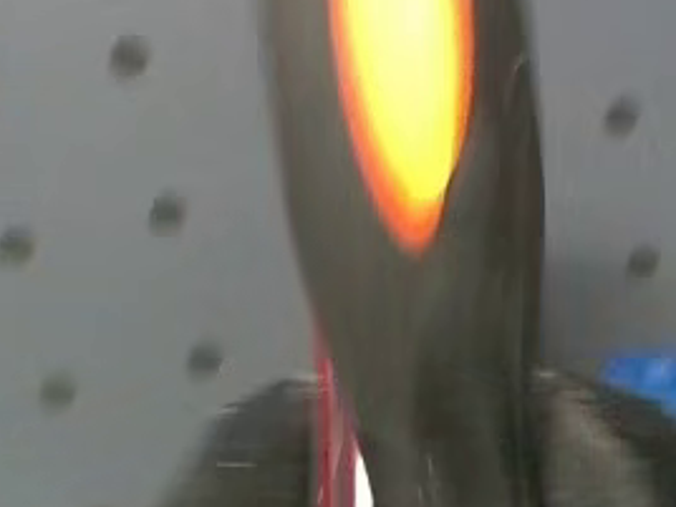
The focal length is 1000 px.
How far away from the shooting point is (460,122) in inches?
3.07

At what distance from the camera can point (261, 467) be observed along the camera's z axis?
0.07m

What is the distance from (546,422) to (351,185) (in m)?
0.03

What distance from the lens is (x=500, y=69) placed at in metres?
0.08

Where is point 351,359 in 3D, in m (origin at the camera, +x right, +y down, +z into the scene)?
(0.001, 0.009, 0.080)

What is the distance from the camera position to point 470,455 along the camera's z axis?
0.256ft

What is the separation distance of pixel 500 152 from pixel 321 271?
0.056ft

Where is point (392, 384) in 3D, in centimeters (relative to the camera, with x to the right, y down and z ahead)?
(0.4, 1.1, 7.9)

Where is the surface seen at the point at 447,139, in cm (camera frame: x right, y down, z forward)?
(0.8, -0.9, 7.8)

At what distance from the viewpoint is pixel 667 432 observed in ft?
0.25

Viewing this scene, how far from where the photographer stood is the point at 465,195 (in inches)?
3.07

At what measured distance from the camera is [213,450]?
0.252 feet

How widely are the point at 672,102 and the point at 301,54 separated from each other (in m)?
0.12

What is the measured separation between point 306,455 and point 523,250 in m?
0.02

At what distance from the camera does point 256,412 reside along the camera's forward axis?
80 millimetres

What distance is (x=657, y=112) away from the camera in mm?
180

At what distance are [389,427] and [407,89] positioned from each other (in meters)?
0.03
